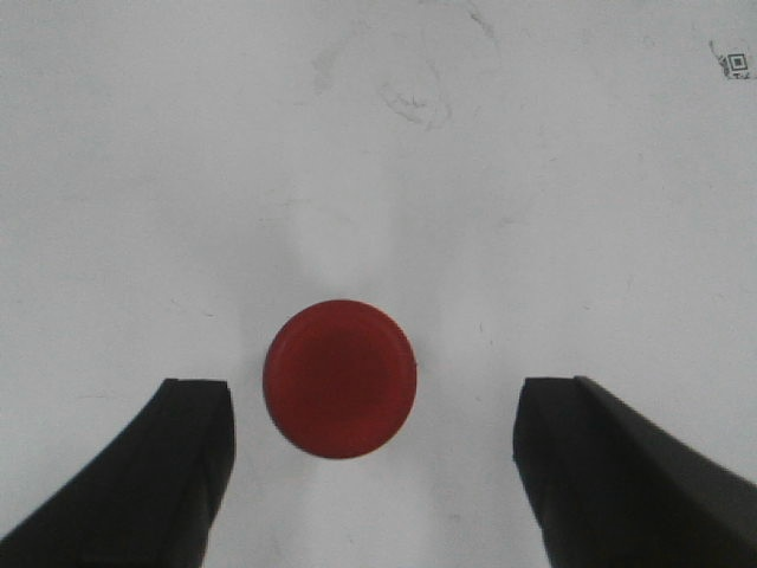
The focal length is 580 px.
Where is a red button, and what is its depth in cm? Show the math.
Pixel: (340, 361)
Opposite edges: (340, 301), (340, 457)
Size in pixels = 457 - 301 = 156 px
Actual size ~ 3.9 cm
Distance = focal length * actual size / size in pixels = 580 * 3.9 / 156 = 14.5 cm
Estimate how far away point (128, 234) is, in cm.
22.3
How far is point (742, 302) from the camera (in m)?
0.245
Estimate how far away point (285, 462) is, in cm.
21.3
